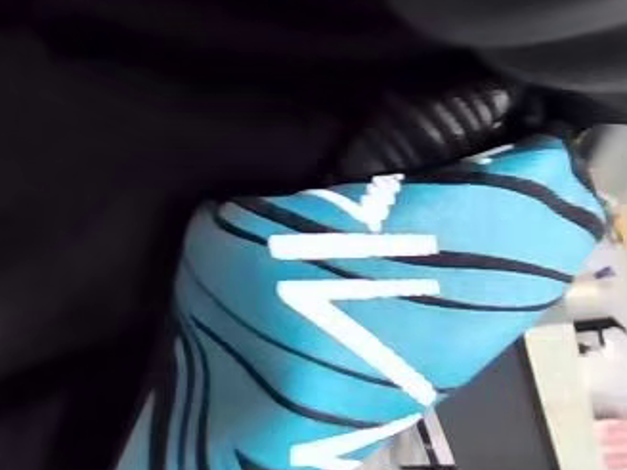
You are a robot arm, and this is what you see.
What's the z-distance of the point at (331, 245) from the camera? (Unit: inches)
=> 2.8in or so.
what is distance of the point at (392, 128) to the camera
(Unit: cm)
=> That's 7.6cm.
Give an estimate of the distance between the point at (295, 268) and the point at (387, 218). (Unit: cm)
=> approx 1.3cm
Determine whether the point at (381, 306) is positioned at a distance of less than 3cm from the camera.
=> No
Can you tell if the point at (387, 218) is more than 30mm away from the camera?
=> Yes
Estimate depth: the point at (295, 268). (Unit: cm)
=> About 7.1cm.
